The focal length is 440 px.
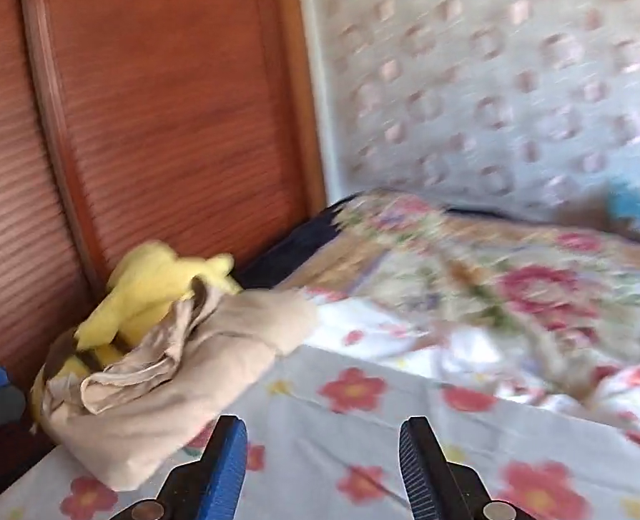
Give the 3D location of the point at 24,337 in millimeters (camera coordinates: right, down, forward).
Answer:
(-582, 134, 724)

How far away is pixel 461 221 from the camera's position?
4.448 feet

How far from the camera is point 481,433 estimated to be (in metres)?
0.335

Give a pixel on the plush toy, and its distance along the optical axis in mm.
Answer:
[146, 289], 629 mm

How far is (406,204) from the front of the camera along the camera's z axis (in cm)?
149.6

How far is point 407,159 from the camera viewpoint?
6.700 ft

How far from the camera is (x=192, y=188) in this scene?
3.383ft

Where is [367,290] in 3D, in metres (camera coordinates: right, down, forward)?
(0.111, 0.070, 1.044)

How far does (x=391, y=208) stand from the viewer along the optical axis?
1.418 meters

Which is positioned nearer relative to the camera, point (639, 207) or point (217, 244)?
point (217, 244)

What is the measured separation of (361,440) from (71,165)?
0.749 meters

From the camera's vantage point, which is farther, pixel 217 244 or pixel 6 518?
pixel 217 244

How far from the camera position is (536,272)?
105.2 centimetres

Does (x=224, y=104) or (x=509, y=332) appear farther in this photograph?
(x=224, y=104)

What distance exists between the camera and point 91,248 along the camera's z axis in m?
0.821

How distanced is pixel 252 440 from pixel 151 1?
93.3 cm

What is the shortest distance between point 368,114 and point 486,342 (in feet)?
4.931

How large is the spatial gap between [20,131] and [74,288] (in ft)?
1.122

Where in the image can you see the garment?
[176, 390]
